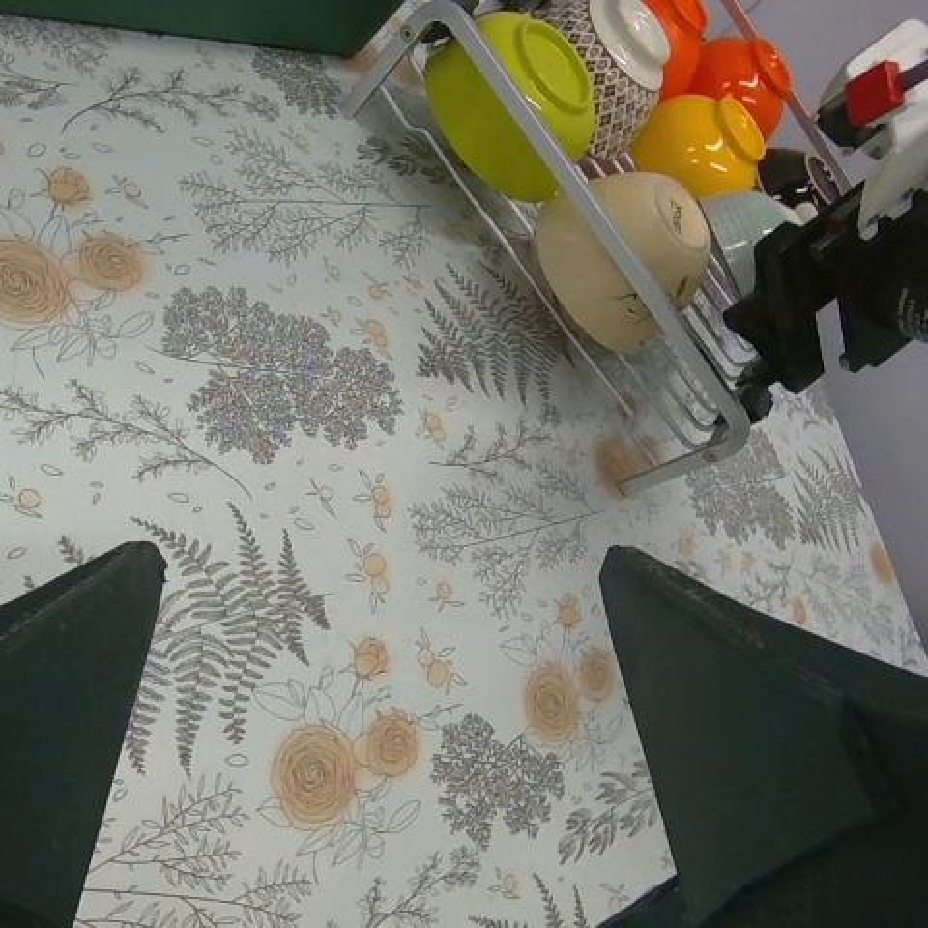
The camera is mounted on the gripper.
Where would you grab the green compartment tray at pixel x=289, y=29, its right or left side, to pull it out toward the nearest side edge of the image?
Left
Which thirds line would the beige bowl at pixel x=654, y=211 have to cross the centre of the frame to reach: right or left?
Left
